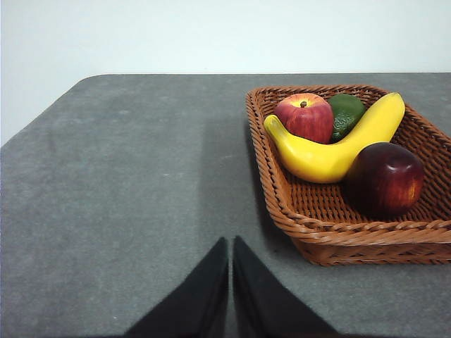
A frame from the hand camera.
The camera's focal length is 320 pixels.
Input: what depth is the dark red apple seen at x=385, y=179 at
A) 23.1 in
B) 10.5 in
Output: B)
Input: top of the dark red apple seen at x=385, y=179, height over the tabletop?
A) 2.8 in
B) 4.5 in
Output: A)
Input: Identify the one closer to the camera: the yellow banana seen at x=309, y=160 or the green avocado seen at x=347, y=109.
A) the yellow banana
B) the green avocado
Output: A)
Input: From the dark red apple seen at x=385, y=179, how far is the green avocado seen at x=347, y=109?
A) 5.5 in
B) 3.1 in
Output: A)
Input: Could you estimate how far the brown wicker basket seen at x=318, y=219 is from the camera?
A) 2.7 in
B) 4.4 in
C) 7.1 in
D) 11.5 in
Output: D)
